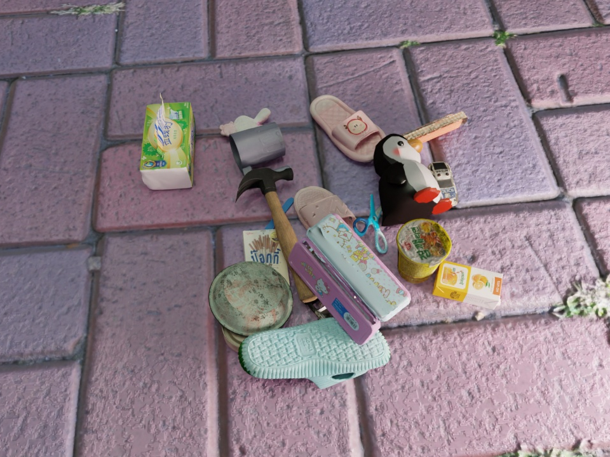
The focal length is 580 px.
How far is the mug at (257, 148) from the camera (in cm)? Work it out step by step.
Edges: (233, 155), (282, 135)
True size ~ 11.7 cm
Size in the image = sqrt((282 - 233)**2 + (155 - 135)**2) = 53 px
Depth = focal length * true size / size in the image = 580 * 11.7 / 53 = 128.0 cm
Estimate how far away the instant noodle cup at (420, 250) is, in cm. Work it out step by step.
Edges: (421, 218), (421, 282)
True size ~ 12.1 cm
Size in the image = 282 - 218 = 64 px
Depth = focal length * true size / size in the image = 580 * 12.1 / 64 = 109.7 cm
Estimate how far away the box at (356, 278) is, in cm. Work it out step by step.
Edges: (307, 229), (389, 319)
True size ~ 21.3 cm
Size in the image = sqrt((389 - 307)**2 + (319 - 229)**2) = 122 px
Depth = focal length * true size / size in the image = 580 * 21.3 / 122 = 101.3 cm
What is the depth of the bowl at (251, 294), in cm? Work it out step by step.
Edges: (208, 298), (292, 298)
True size ~ 15.3 cm
Size in the image = 292 - 208 = 84 px
Depth = focal length * true size / size in the image = 580 * 15.3 / 84 = 105.6 cm
